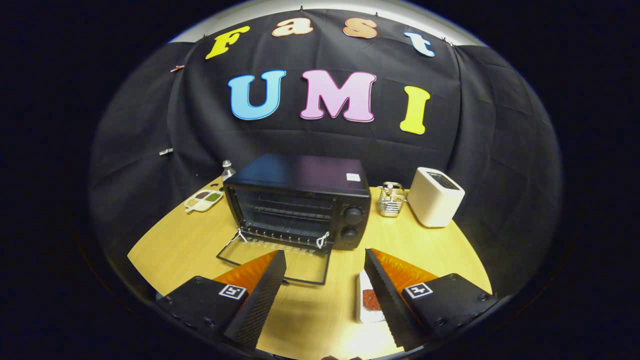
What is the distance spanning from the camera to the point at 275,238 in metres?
0.38

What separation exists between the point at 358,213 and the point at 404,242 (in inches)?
9.11

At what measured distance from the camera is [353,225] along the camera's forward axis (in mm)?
345

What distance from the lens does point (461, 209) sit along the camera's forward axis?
2.584ft

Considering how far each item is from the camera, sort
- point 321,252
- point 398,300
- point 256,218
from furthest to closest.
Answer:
point 256,218, point 321,252, point 398,300

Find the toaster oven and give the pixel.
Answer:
(300, 200)

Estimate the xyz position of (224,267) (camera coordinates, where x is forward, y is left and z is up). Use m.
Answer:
(0.304, 0.252, -0.233)

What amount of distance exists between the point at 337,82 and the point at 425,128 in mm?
542

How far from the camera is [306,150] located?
809 mm

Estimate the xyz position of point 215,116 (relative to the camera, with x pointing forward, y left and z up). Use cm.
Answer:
(67.5, 60.6, 44.7)

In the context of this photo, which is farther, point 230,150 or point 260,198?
point 230,150

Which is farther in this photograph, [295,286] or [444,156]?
[444,156]

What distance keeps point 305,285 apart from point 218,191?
0.55 metres

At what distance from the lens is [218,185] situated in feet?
2.19

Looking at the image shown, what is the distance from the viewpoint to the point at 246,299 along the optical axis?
0.200ft

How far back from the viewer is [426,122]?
708 mm

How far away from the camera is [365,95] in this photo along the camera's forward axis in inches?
25.97

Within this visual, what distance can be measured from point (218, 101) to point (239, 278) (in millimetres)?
986
